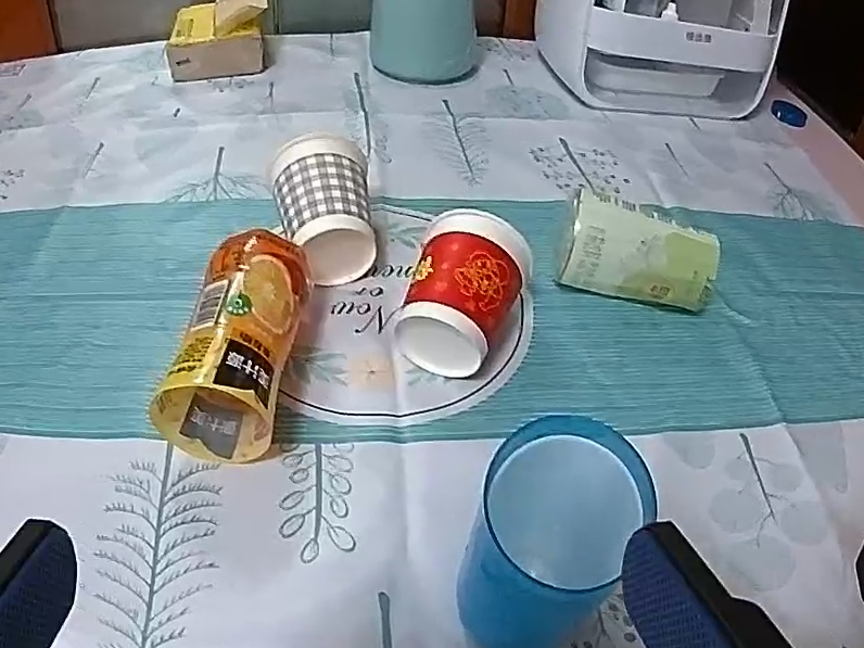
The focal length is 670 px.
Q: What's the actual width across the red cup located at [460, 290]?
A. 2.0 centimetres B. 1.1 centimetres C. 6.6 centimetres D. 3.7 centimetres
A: C
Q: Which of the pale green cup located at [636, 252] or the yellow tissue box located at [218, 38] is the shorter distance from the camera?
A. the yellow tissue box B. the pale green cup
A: B
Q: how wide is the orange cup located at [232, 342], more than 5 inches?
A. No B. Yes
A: A
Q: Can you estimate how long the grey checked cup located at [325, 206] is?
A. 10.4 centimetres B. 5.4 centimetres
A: A
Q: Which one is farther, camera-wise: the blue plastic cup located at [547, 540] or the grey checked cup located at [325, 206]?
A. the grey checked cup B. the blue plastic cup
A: A
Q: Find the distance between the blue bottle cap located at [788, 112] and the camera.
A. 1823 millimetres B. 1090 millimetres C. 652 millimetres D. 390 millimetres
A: C
